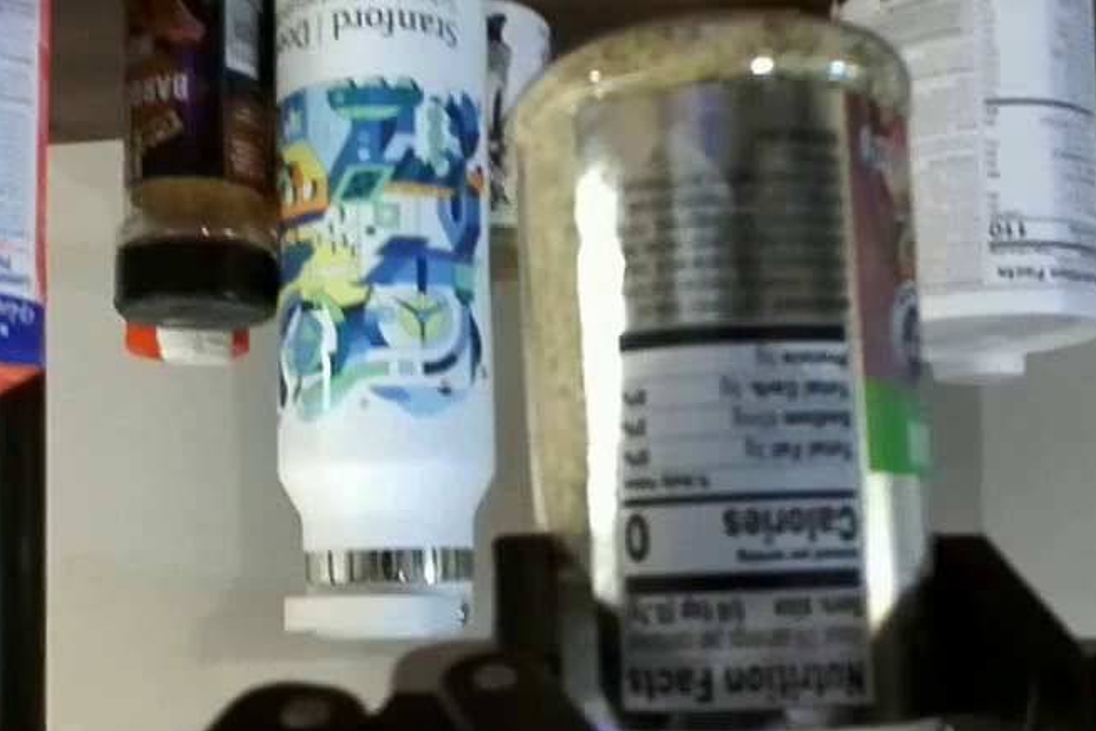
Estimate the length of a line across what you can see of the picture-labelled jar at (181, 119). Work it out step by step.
Real span: about 4.8 cm
Edges: (126, 119), (270, 119)
Apparent span = 270 - 126 = 144 px
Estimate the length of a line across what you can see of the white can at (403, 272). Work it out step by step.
Real span: about 6.9 cm
Edges: (282, 274), (486, 272)
Apparent span = sqrt((486 - 282)^2 + (274 - 272)^2) = 204 px
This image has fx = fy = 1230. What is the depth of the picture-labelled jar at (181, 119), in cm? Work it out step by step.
Depth = focal length * real span / apparent span = 1230 * 4.8 / 144 = 41.0 cm
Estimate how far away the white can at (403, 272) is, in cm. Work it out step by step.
Depth = focal length * real span / apparent span = 1230 * 6.9 / 204 = 41.6 cm
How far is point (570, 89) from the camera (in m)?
0.15
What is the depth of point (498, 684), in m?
0.12
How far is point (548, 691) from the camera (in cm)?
12.3
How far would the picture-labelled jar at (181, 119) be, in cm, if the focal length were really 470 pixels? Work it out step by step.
Depth = focal length * real span / apparent span = 470 * 4.8 / 144 = 15.7 cm
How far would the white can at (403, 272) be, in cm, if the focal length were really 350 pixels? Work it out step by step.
Depth = focal length * real span / apparent span = 350 * 6.9 / 204 = 11.8 cm
